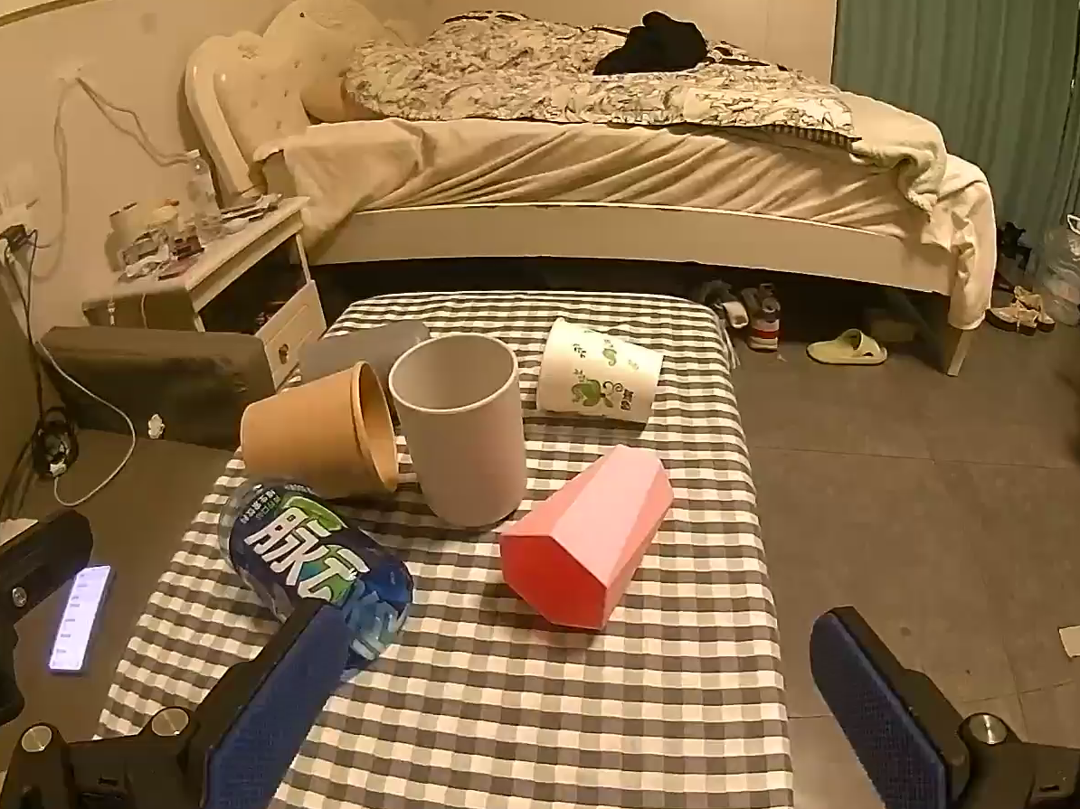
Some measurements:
Query: Is the pink hexagonal cup near (587, 548)'s width bigger than 4.1 cm? Return JSON.
Result: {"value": true}
Query: Which of the two, the pink hexagonal cup near (587, 548) or the printed white cup near (601, 380), is further from the camera? Return JSON.
Result: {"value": "printed white cup"}
Query: Determine the distance from the printed white cup near (601, 380) to the pink hexagonal cup near (587, 548). I need it in cm. Return JSON.
Result: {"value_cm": 15.5}
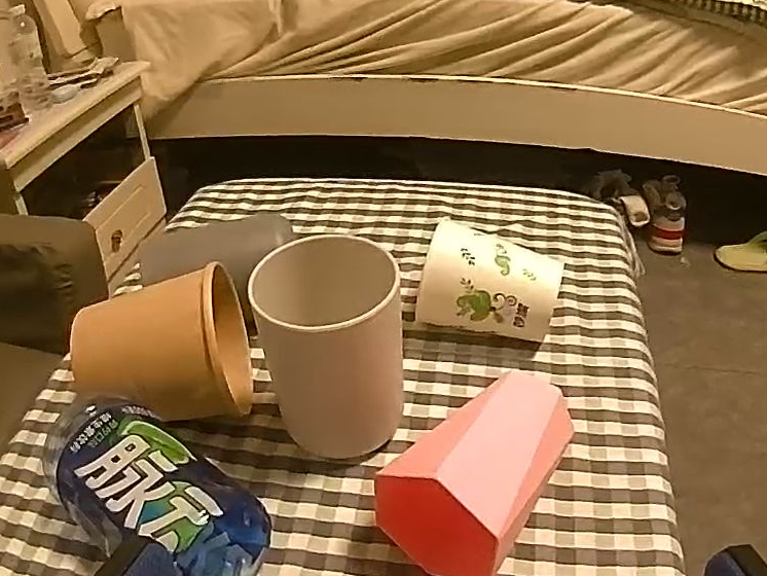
Query: Is the plain white cup near (330, 353)'s width bigger than 4 cm? Return JSON.
Result: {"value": true}
Query: Which of the two, the cluttered nightstand or the brown paper cup near (163, 339), is further from the camera? Return JSON.
Result: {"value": "cluttered nightstand"}
Query: Determine the distance from the bed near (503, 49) to the plain white cup near (330, 353). I need it in cm. Return JSON.
Result: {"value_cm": 108.8}
